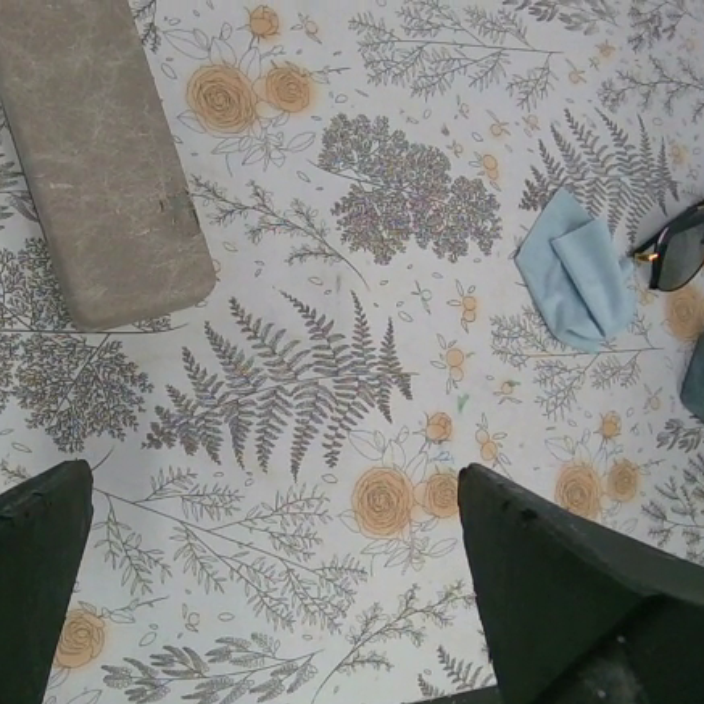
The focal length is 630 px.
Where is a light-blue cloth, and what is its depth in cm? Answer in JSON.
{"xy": [569, 265], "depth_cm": 41.2}
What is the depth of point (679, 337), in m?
0.46
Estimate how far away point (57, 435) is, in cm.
29.3
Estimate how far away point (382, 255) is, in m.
0.37
